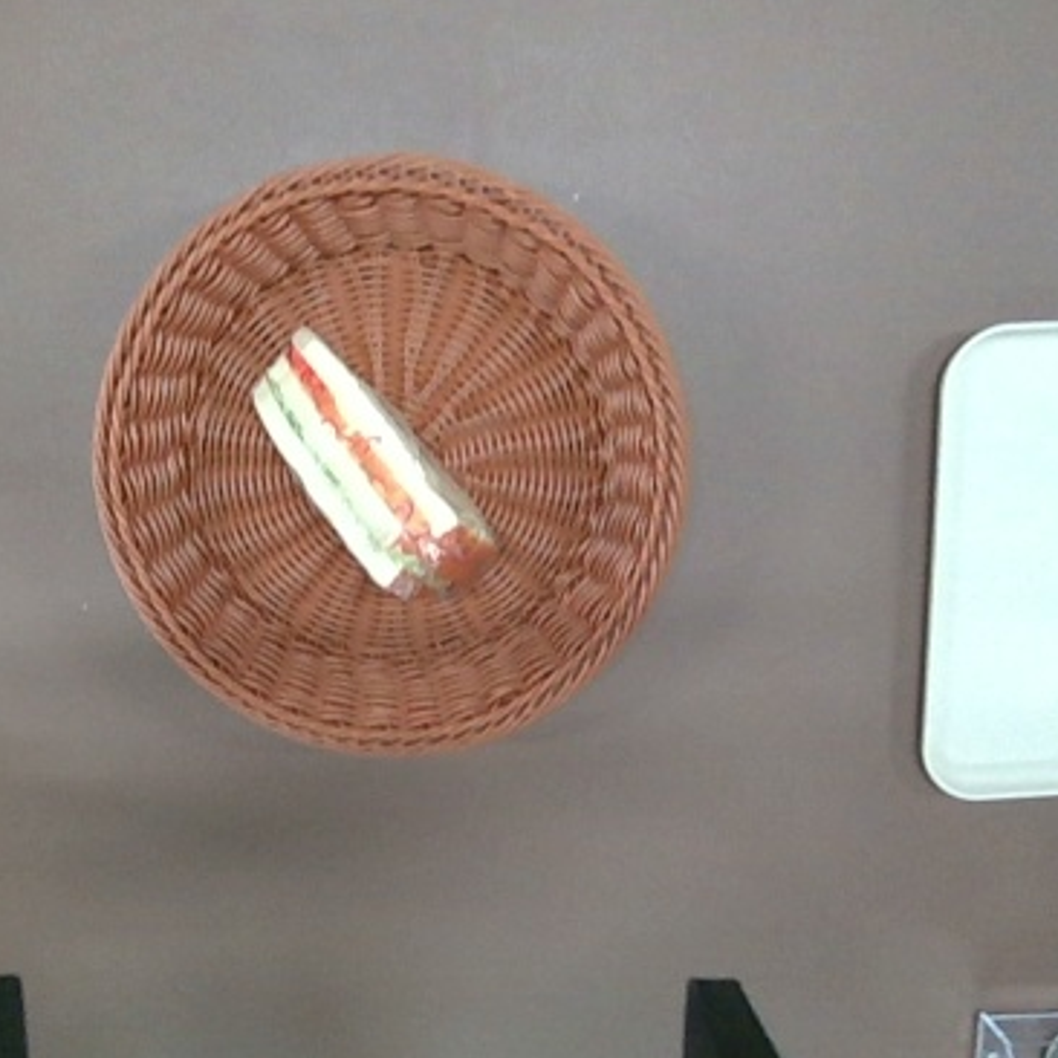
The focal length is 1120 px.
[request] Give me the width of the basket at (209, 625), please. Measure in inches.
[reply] About 11.5in.
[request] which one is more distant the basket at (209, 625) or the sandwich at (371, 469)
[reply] The basket.
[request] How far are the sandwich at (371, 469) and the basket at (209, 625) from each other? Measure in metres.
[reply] About 0.144m.
